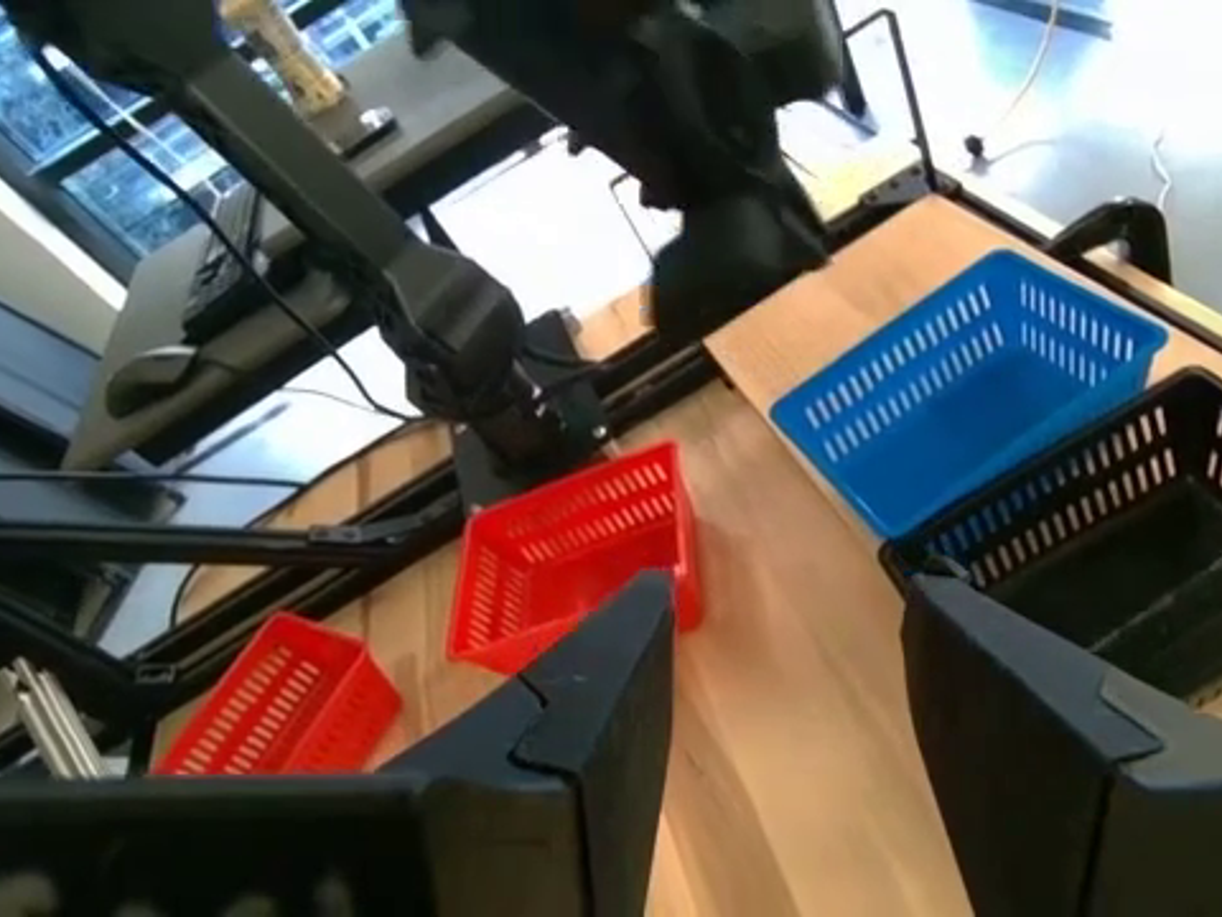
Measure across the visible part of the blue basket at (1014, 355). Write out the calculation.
Actual size ≈ 16.2 cm
Opposite edges: (832, 483), (1100, 298)
Apparent size = √((1100 − 832)² + (483 − 298)²) = 326 px
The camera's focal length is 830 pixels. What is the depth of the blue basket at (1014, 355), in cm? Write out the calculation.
Depth = focal length × actual size / apparent size = 830 × 16.2 / 326 = 41.2 cm
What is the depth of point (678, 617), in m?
0.47
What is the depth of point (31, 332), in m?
2.68
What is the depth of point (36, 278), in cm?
280.9
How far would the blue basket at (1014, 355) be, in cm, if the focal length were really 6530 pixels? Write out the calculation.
Depth = focal length × actual size / apparent size = 6530 × 16.2 / 326 = 324.5 cm
